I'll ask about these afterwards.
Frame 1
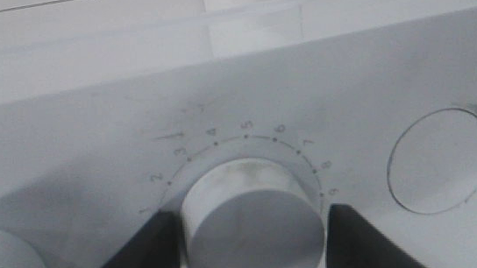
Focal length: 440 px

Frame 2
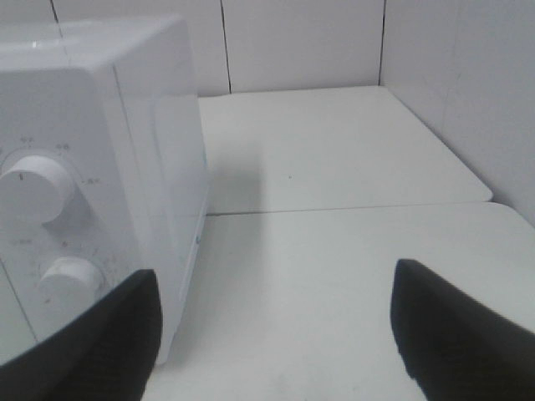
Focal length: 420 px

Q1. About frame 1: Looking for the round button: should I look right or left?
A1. Right

